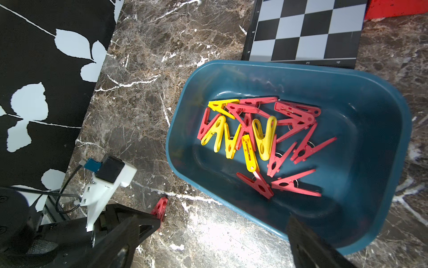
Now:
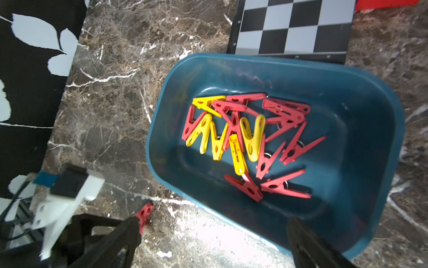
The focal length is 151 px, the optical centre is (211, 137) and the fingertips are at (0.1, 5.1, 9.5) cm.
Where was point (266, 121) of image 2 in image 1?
[278, 122]
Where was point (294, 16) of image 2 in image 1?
[306, 26]
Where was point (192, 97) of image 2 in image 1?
[208, 100]
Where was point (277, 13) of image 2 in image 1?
[289, 24]
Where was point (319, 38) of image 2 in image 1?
[329, 45]
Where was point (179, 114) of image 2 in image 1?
[195, 116]
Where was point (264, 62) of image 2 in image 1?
[276, 68]
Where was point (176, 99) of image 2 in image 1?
[193, 102]
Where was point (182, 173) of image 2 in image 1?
[197, 169]
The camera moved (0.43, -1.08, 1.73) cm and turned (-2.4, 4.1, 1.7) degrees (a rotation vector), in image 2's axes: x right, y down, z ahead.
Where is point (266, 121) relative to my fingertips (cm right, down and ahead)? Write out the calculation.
In image 1: (278, 122)
Lens distortion: small
Corrected for the turn = (278, 122) rotated by (2.4, -4.1, -1.7) degrees = (265, 114)
Disparity in y = 114 − 121 = -7 px, too small to triangulate
Depth by eye ≈ 20.4 cm
Right of the camera = (x − centre x) × depth / focal length = (266 − 211) × 20.4 / 151 = 7.4 cm
Down from the camera = (y − centre y) × depth / focal length = (121 − 137) × 20.4 / 151 = -2.2 cm
From the fingertips = (right, down, depth) − fingertips = (7.4, -2.2, 20.4) − (0.1, 5.1, 9.5) = (7.3, -7.3, 10.9) cm
If I closed now, would that point be between the fingertips? no
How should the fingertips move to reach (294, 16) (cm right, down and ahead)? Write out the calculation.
In image 1: (306, 26)
Lens distortion: small
Corrected for the turn = (306, 26) rotated by (2.4, -4.1, -1.7) degrees = (291, 18)
Disparity in x = 291 − 294 = -3 px, too small to triangulate
Depth by eye ≈ 19.0 cm
Right of the camera ≈ 10.5 cm
Down from the camera ≈ -14.3 cm
From the fingertips = (right, down, depth) − fingertips = (10.5, -14.3, 19.0) − (0.1, 5.1, 9.5) = (10.4, -19.4, 9.5) cm
If I closed now, would that point be between the fingertips? no
